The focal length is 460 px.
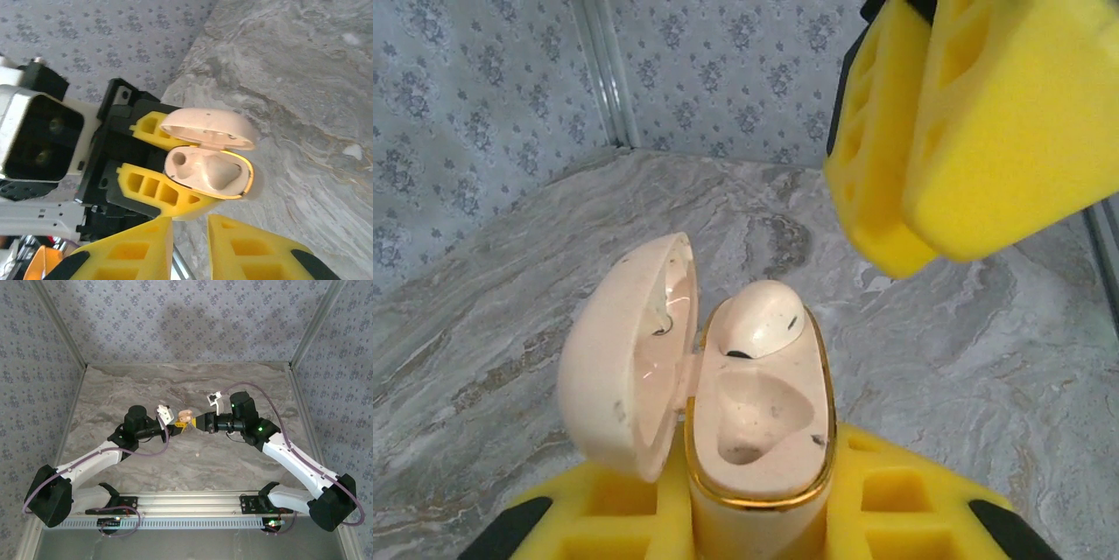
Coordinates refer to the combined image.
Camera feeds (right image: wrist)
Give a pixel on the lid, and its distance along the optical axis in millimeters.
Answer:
(623, 386), 54 millimeters

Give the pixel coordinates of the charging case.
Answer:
(758, 449)

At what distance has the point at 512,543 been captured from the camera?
0.054m

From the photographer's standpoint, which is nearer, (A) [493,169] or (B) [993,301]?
(B) [993,301]

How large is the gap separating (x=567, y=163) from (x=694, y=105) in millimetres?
230

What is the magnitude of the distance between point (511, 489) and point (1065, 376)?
1.398 feet

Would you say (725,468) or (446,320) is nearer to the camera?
(725,468)

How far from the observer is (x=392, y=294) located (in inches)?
19.55

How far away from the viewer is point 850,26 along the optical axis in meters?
0.604

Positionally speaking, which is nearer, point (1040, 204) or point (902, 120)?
point (1040, 204)

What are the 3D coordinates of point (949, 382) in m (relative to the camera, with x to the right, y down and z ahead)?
(0.157, 0.081, 0.362)

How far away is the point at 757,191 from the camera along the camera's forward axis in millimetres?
618

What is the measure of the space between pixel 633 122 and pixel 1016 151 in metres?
0.849

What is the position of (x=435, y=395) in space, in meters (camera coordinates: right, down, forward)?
(-0.269, 0.097, 0.385)

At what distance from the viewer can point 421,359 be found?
1.370 ft

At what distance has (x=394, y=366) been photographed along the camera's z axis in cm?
41.3

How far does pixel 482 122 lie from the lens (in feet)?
1.946

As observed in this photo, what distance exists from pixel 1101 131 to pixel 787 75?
677mm

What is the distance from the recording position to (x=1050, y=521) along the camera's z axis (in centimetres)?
27.9
